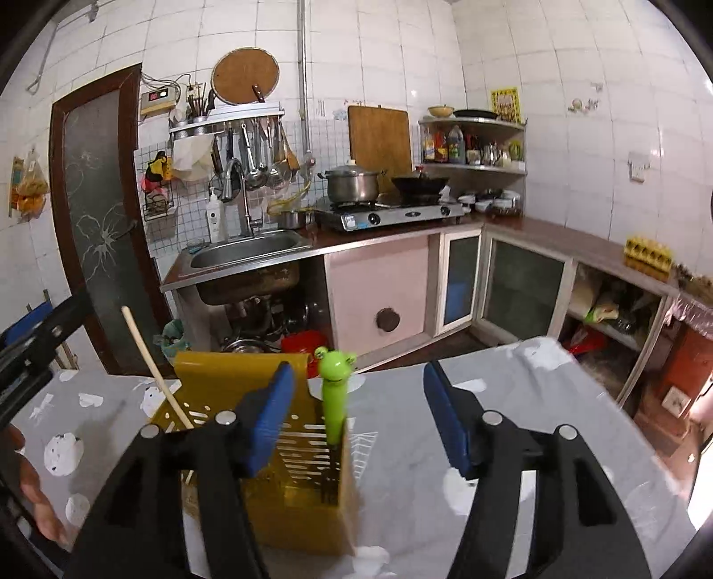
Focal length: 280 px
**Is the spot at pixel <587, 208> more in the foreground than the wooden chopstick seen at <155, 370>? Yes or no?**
no

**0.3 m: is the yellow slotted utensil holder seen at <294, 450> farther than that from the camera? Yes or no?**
no

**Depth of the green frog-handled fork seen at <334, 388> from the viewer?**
Its depth is about 0.148 m.

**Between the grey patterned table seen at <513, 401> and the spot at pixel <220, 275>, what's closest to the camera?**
The grey patterned table seen at <513, 401>.

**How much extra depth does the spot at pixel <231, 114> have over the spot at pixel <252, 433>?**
About 0.976 m further away.

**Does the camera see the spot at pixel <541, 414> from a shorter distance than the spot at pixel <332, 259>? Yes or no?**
yes

